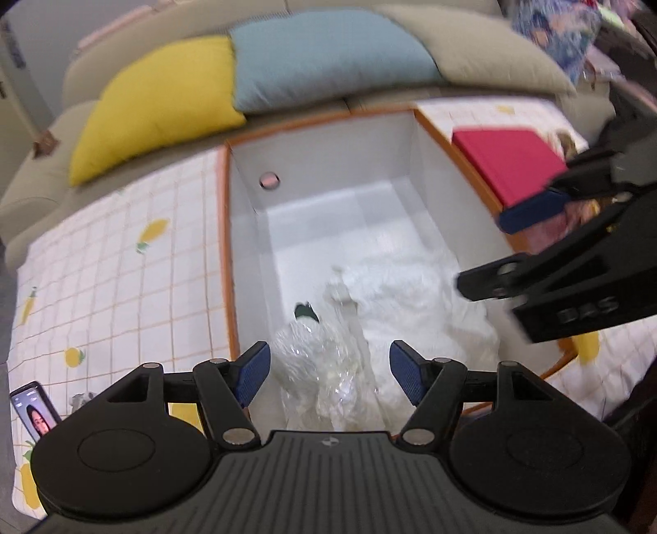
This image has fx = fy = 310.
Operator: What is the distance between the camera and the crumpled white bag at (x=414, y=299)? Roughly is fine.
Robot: about 246 millimetres
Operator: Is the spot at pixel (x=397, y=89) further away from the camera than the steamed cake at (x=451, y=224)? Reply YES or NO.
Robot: I don't see any steamed cake in this image.
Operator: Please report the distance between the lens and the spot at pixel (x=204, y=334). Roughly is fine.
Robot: about 302 millimetres
